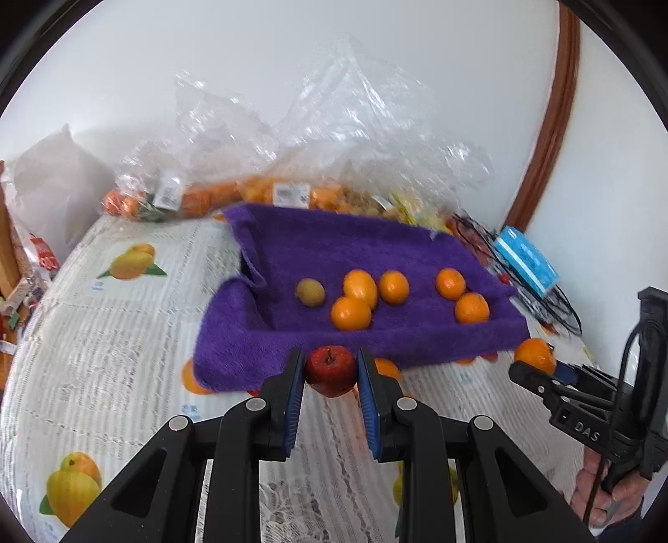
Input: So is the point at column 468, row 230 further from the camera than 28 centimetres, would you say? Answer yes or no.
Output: Yes.
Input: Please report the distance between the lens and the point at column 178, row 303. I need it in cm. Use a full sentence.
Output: Seen from the camera, the point at column 178, row 303 lies at a depth of 20 centimetres.
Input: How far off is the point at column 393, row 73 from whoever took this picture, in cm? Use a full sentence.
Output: From where the picture was taken, the point at column 393, row 73 is about 28 centimetres away.
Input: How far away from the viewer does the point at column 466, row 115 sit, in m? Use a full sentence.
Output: From where the picture was taken, the point at column 466, row 115 is about 0.42 metres away.
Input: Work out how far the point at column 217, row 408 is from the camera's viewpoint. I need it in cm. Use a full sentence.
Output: The distance between the lens and the point at column 217, row 408 is 15 centimetres.
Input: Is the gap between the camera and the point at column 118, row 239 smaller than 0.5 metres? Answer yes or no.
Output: Yes.
